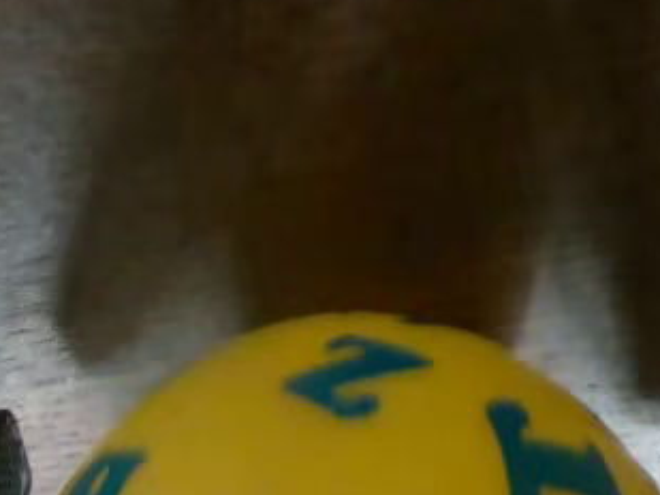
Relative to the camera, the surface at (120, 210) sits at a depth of 3.4 inches.
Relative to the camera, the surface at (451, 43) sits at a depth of 2.7 inches.
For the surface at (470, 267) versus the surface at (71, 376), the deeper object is the surface at (71, 376).
